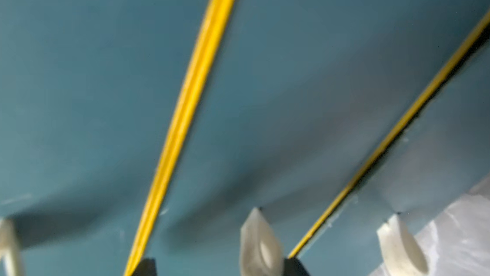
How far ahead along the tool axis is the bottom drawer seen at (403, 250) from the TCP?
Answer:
18 mm
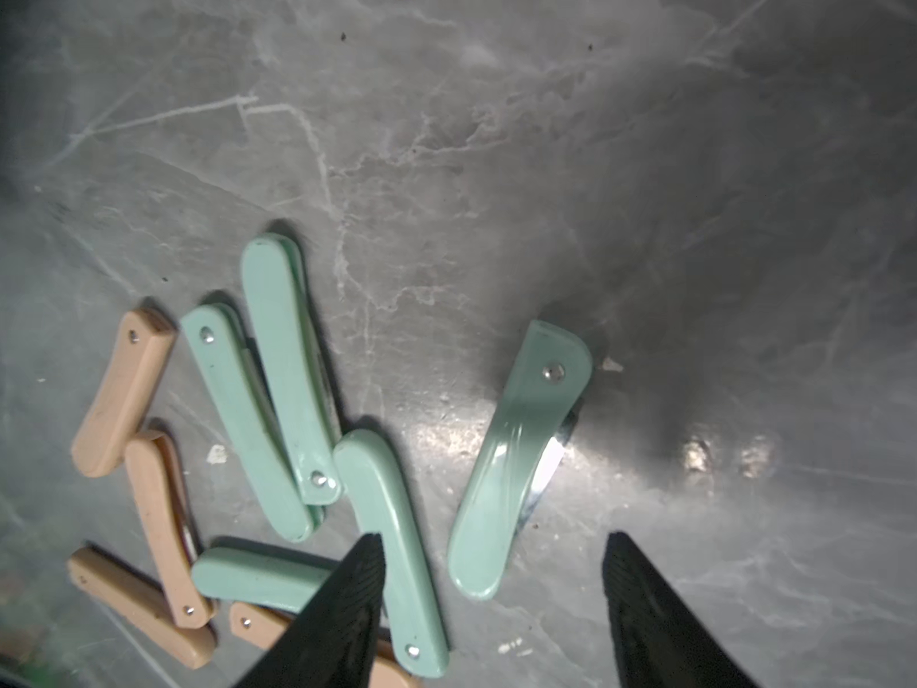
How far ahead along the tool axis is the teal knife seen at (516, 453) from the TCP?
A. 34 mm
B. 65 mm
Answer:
A
